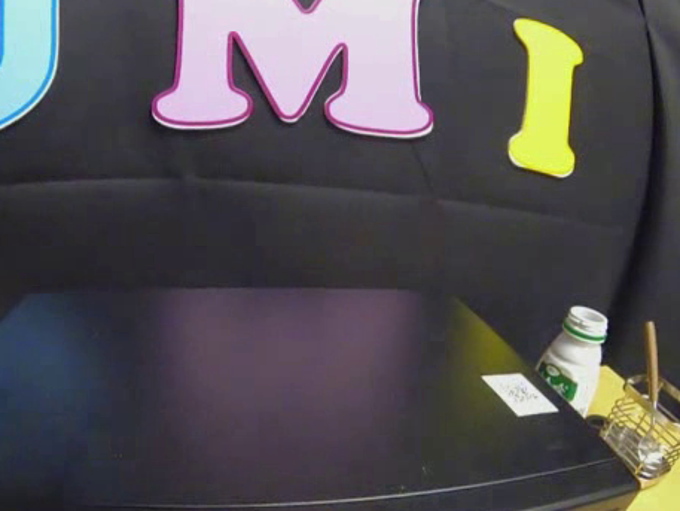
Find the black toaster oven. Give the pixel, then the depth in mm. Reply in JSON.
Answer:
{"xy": [222, 405], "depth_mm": 191}

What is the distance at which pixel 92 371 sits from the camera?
20.3cm

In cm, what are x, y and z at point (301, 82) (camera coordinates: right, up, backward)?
(-3.5, 25.0, -58.1)

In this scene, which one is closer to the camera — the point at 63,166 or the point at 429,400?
the point at 429,400

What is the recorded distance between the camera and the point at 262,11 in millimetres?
532

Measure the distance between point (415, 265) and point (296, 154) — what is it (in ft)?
0.839

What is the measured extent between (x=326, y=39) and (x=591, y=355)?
500 mm

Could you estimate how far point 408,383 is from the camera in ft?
0.745

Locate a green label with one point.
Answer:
(558, 382)

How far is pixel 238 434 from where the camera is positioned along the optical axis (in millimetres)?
174

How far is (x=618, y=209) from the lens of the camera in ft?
2.873

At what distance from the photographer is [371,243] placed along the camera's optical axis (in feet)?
2.242

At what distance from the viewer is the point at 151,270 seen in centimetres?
58.3

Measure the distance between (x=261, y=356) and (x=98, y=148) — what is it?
0.422 m

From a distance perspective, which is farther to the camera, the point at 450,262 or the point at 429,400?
the point at 450,262

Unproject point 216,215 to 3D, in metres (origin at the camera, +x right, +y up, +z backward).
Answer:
(-0.150, 0.060, -0.594)

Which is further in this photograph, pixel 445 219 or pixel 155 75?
pixel 445 219

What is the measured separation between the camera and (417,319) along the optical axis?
12.08 inches

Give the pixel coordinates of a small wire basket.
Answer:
[649,426]

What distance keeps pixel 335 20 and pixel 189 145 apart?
27.1 cm
